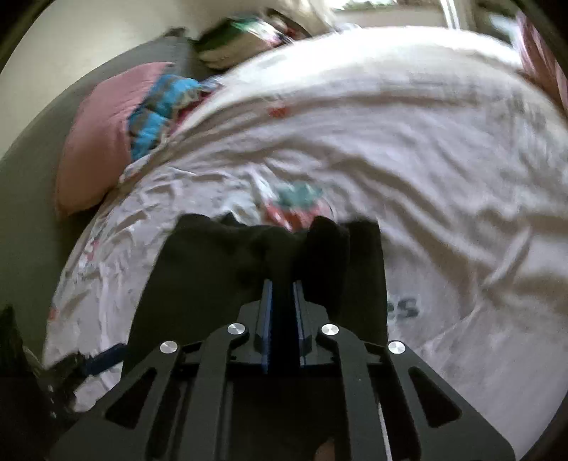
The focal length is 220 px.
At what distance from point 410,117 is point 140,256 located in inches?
18.11

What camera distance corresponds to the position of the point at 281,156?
0.288 m

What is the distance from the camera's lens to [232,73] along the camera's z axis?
1012 mm

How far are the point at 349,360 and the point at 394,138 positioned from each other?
250mm

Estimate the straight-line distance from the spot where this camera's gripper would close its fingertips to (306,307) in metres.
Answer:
0.036

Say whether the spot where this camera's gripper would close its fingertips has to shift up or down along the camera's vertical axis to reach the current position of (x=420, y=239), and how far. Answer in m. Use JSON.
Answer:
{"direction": "up", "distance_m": 0.031}

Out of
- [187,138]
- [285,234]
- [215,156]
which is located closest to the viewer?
[285,234]

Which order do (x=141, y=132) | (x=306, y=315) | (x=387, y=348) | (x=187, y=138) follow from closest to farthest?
(x=387, y=348), (x=306, y=315), (x=187, y=138), (x=141, y=132)

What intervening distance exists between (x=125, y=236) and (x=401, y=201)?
18.53 inches

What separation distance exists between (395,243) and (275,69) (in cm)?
85.3

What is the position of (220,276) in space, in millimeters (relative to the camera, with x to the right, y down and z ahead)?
(-52, 36, 175)

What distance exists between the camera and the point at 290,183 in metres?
0.251

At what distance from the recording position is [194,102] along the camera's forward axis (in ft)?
2.449

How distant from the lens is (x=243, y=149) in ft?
1.111

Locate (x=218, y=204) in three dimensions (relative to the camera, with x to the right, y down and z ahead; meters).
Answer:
(-0.089, -0.040, 0.294)

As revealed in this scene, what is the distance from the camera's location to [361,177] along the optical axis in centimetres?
20.9

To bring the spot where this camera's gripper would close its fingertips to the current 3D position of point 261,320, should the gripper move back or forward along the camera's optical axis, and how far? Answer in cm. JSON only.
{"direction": "back", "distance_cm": 4.4}

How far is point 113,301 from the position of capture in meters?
0.286

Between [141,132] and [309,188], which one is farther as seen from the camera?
[141,132]

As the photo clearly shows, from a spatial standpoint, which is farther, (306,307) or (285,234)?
(285,234)

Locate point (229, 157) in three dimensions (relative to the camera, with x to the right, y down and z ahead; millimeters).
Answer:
(-89, -127, 346)

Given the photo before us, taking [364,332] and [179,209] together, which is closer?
[364,332]

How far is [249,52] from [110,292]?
1605mm

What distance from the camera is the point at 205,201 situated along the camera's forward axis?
1.018 ft

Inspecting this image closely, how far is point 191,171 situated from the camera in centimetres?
37.7

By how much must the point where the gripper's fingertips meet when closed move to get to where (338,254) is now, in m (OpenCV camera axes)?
(0.035, -0.022, 0.008)

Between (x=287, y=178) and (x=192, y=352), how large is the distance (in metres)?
0.225
